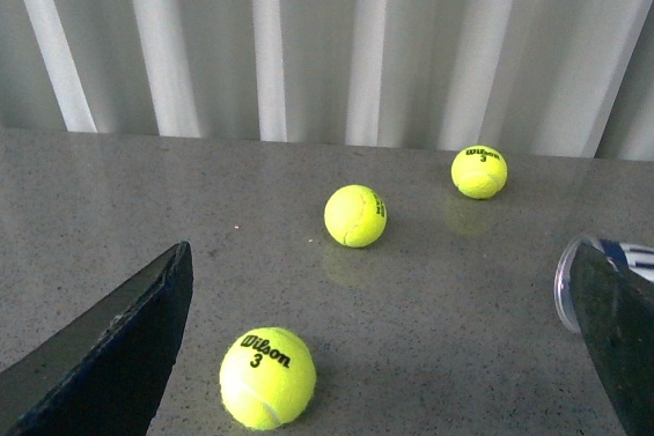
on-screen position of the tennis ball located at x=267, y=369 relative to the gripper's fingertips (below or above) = below
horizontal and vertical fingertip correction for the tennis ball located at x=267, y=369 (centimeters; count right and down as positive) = -5.4, 20.3
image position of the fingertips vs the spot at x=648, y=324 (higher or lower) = higher
